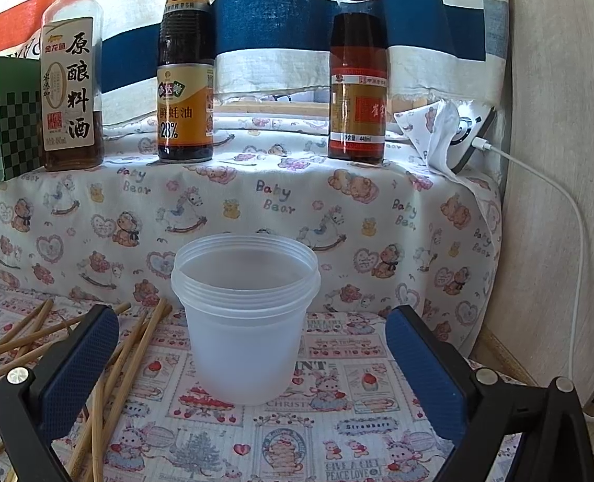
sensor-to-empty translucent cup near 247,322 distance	17.4 centimeters
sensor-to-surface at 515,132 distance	26.9 centimeters
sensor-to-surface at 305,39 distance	27.6 centimeters
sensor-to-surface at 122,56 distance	27.8 centimeters
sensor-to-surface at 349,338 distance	29.8 centimeters
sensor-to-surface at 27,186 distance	24.5 centimeters
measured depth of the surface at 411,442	18.1 centimeters
